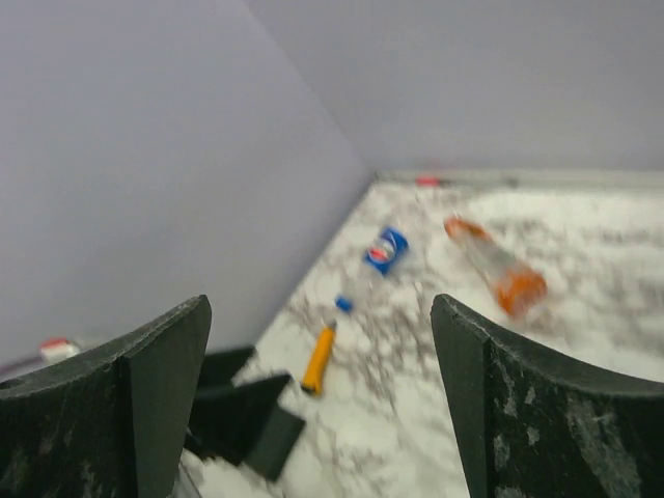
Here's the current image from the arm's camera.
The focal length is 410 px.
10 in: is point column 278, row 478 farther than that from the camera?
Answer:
Yes.
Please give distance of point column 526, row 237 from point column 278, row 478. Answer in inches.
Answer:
~20.6 in.
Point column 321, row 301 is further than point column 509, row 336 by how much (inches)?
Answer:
~27.8 in.
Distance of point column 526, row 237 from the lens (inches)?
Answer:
~24.4 in.
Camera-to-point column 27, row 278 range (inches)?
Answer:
~24.3 in.
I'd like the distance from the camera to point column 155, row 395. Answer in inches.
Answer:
~4.1 in.
